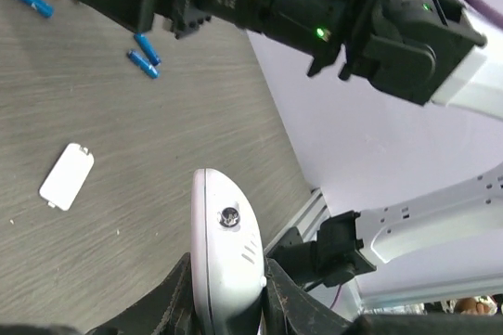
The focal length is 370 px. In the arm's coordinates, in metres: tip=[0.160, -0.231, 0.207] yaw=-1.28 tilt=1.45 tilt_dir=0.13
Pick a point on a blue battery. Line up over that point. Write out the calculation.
Blue battery: at (135, 57)
Going straight down, the gripper lands at: (9, 322)
Gap right in the image: about 0.047 m
Gap up in the image: about 0.308 m
Image right, in the arm's axes = (cos(yaw), sin(yaw)) = (cos(-1.28), sin(-1.28)) = (0.287, -0.958)
Image up, in the arm's axes = (-sin(yaw), cos(yaw)) = (0.958, 0.287)
Move = gap right * image right + gap up * image up = 0.047 * (0.287, -0.958) + 0.308 * (0.958, 0.287) = (0.309, 0.043) m
Target = tip + move = (0.160, -0.231) + (0.309, 0.043) = (0.469, -0.188) m
Distance to move = sqrt(0.309^2 + 0.043^2) = 0.312 m
Lined up before moving (within 0.02 m)? 0.312 >= 0.02, so no
